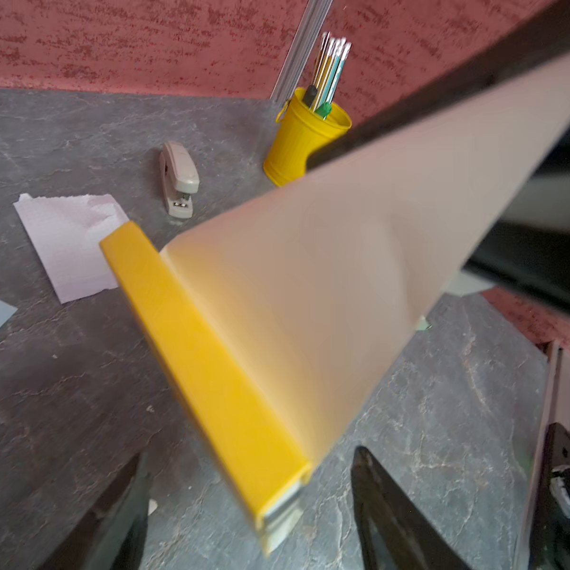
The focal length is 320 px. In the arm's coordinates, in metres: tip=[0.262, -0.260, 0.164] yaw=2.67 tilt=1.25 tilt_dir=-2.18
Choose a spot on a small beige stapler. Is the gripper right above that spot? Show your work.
Small beige stapler: at (176, 167)
Going straight down, the gripper lands at: (157, 537)
Error right in the image ≈ -0.049 m (measured parallel to the ground, though from here the point appears right of the landing spot)
Error up in the image ≈ 0.310 m
Image right, in the arm's axes = (cos(yaw), sin(yaw)) = (cos(2.67), sin(2.67)) = (-0.891, 0.454)
Image up, in the arm's axes = (-sin(yaw), cos(yaw)) = (-0.454, -0.891)
Move = error right * image right + error up * image up = -0.049 * (-0.891, 0.454) + 0.310 * (-0.454, -0.891) = (-0.097, -0.298) m
Target = tip + move = (0.262, -0.260) + (-0.097, -0.298) = (0.165, -0.558) m
Length of the move = sqrt((-0.097)^2 + (-0.298)^2) = 0.313 m
Lined up (within 0.02 m)? 0.313 >= 0.02, so no
